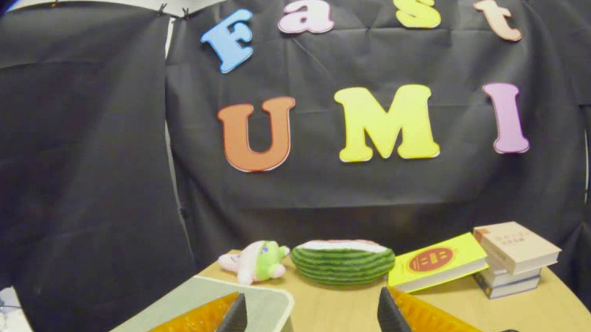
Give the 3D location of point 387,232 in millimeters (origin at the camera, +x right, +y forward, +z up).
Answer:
(311, 790, -252)

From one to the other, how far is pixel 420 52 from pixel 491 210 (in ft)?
2.183

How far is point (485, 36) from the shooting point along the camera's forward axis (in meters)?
0.587

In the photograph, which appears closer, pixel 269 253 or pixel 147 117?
pixel 269 253

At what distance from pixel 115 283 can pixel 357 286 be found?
2.930ft

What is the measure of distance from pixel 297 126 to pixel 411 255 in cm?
60.2

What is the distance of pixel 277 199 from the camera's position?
0.903 metres

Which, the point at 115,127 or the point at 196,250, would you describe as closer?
the point at 115,127

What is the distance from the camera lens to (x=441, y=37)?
0.657 m

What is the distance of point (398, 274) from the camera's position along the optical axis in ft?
1.908

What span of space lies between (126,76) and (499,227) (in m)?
1.486

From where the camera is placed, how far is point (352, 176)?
0.817 meters

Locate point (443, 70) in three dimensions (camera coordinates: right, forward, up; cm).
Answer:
(47.8, 67.9, 38.0)

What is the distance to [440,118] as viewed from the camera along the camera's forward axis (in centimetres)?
70.5

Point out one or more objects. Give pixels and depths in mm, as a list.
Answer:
- watermelon-slice cushion [342,261]: 590 mm
- yellow book [436,261]: 543 mm

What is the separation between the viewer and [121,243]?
0.756 m

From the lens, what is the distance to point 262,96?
896 mm

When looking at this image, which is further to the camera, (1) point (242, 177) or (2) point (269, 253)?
(1) point (242, 177)
